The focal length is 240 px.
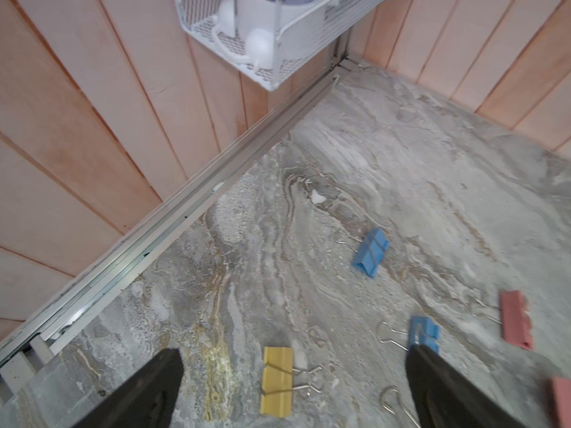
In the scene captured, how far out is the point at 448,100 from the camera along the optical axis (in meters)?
0.418

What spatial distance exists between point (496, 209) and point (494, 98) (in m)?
0.212

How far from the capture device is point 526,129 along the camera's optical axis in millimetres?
396

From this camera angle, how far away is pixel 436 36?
40.0cm

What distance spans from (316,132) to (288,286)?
22.4 centimetres

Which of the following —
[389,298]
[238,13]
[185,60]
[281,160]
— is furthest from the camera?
[281,160]

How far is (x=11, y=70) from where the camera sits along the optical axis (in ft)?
0.604

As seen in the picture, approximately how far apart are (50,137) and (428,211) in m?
0.411

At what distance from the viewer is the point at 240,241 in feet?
0.942

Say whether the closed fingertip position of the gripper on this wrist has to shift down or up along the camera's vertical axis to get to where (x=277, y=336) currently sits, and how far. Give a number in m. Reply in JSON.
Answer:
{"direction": "down", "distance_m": 0.064}

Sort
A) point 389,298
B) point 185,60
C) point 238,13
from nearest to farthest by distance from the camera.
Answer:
1. point 238,13
2. point 389,298
3. point 185,60

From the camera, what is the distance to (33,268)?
262mm

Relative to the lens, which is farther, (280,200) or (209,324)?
(280,200)

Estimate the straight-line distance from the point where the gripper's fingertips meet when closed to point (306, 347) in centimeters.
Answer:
16.0

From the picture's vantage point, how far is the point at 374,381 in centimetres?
22.3

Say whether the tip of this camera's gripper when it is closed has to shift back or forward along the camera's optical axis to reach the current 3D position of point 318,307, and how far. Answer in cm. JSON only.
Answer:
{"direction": "forward", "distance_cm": 16.0}

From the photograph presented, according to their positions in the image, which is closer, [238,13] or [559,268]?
[238,13]

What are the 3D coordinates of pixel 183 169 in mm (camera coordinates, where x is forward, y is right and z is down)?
(360, -149, -60)

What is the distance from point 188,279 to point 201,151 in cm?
19.0

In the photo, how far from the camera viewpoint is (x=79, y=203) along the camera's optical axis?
10.60 inches

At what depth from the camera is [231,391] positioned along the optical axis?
219 millimetres

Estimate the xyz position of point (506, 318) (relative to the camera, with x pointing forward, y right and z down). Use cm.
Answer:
(24.5, 23.6, 10.5)

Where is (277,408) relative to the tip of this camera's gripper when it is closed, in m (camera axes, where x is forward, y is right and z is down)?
(0.107, -0.010, 0.102)

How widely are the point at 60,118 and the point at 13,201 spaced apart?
0.082 metres

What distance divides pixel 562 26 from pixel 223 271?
1.736ft

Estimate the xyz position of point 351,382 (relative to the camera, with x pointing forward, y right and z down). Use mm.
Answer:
(222, 63, 150)
